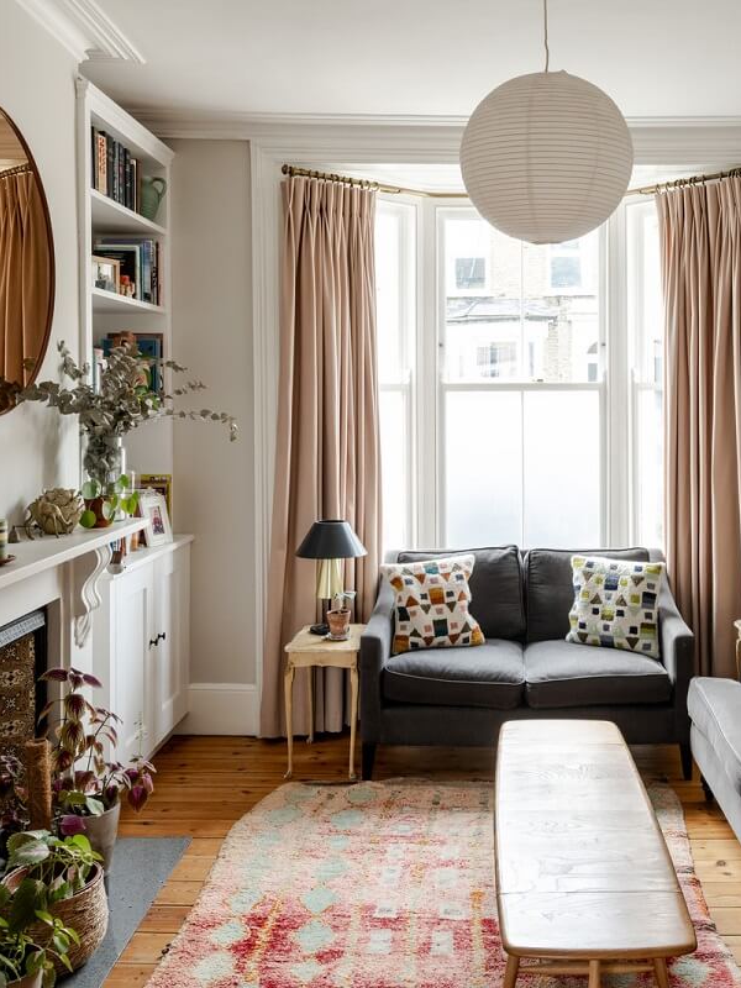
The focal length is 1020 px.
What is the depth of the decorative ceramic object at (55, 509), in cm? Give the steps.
Edges: (26, 511), (83, 511)
Physical size ≈ 17.2 cm
Size in pixels = 83 − 26 = 57 px
Depth = focal length × physical size ÷ size in pixels = 1020 × 17.2 ÷ 57 = 307.8 cm
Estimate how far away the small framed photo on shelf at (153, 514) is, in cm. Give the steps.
Edges: (149, 488), (158, 546)
Physical size ≈ 24.9 cm
Size in pixels = √((158 − 149)² + (546 − 488)²) = 59 px
Depth = focal length × physical size ÷ size in pixels = 1020 × 24.9 ÷ 59 = 430.5 cm
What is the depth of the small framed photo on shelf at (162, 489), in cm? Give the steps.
Edges: (171, 474), (171, 519)
Physical size ≈ 19.9 cm
Size in pixels = 519 − 474 = 45 px
Depth = focal length × physical size ÷ size in pixels = 1020 × 19.9 ÷ 45 = 451.1 cm
